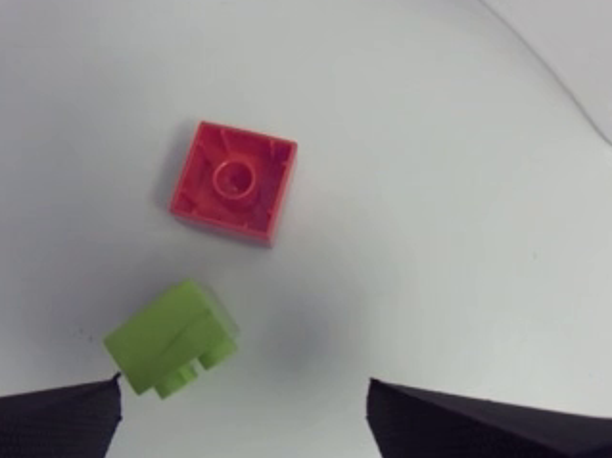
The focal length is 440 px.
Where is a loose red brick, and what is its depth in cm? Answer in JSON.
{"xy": [235, 179], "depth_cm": 13.9}
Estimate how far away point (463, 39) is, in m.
0.150
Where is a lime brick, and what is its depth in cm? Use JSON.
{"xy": [175, 336], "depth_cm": 11.8}
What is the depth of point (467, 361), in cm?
13.8
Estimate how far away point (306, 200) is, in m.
0.149
